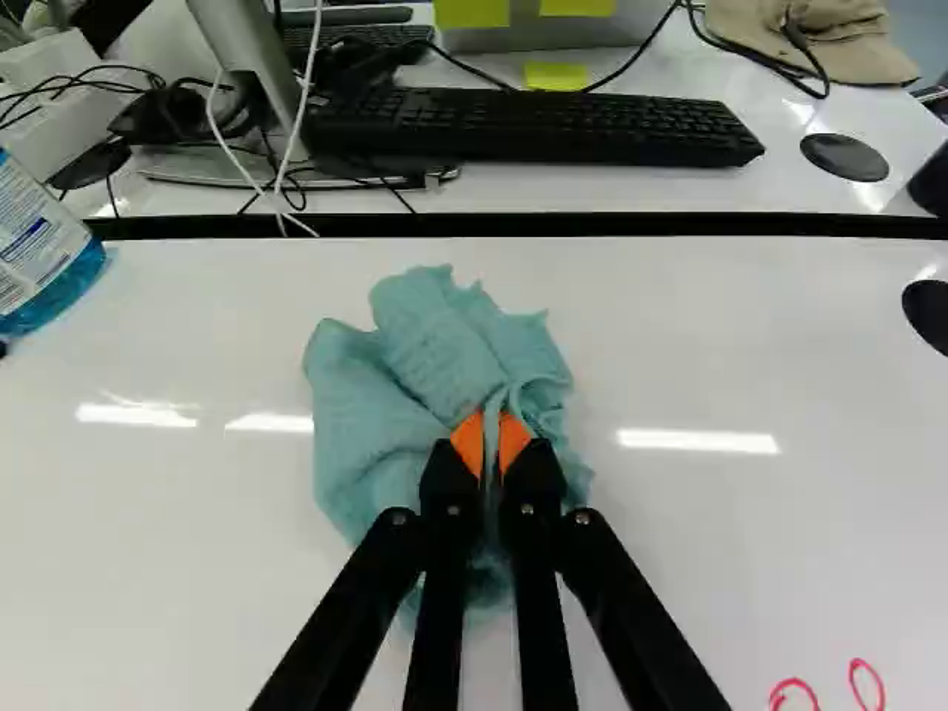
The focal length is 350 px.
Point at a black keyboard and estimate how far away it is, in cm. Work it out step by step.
Pixel: (476, 125)
Opposite edges: (311, 119), (751, 133)
Span in pixels = √((751 − 311)² + (133 − 119)²) = 440 px
Actual span ≈ 42.9 cm
Distance from the camera = focal length × actual span / span in pixels = 350 × 42.9 / 440 = 34.1 cm
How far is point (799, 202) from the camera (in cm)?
32.5
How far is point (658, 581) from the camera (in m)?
0.18
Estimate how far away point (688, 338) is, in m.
0.26
